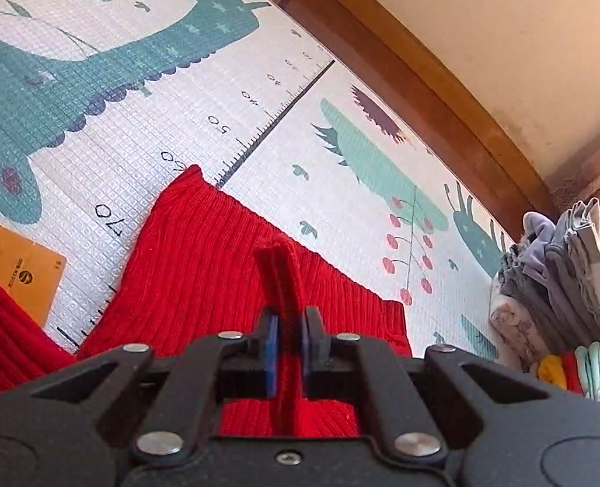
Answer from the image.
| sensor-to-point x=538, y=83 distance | 1318 millimeters. |
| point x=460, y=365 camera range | 88 millimeters. |
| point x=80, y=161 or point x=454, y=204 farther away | Point x=454, y=204. |
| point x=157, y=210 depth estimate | 324 millimeters. |
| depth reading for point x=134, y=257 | 289 millimeters. |
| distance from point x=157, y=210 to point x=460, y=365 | 281 millimeters. |
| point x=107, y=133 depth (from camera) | 351 millimeters. |
